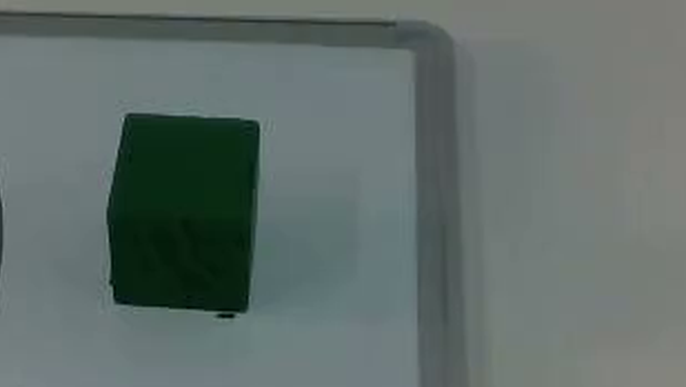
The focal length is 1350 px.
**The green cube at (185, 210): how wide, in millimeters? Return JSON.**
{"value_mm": 50}

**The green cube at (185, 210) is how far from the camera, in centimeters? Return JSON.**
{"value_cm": 45.1}

